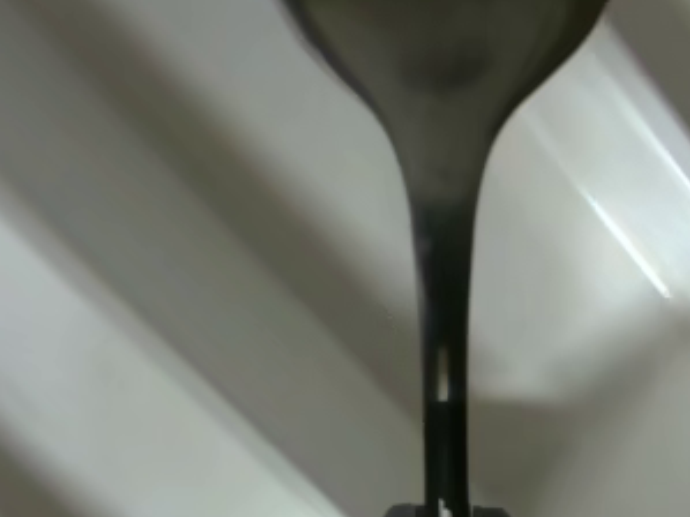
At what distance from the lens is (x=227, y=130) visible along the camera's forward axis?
0.189m

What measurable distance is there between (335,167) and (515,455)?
3.62 inches

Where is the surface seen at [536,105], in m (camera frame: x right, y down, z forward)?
(0.048, -0.038, 0.181)

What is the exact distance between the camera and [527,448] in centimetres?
20.0

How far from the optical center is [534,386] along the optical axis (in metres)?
0.197

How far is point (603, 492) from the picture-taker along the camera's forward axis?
0.585 ft

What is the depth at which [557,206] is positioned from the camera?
0.186 m

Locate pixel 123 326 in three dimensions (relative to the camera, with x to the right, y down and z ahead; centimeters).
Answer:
(-5.7, 1.8, 20.5)

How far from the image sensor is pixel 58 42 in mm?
187

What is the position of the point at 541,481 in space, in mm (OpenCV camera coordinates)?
(53, 60, 197)

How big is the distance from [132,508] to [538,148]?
0.148 m

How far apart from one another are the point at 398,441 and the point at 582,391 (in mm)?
52

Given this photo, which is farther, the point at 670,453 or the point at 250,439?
the point at 250,439

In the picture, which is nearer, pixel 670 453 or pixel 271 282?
pixel 670 453

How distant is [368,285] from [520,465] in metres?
0.066

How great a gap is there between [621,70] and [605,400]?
0.283ft

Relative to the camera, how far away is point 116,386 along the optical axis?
0.208 metres

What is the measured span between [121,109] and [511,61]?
0.136 meters

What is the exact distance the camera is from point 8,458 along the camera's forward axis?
0.215m

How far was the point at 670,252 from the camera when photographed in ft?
0.586
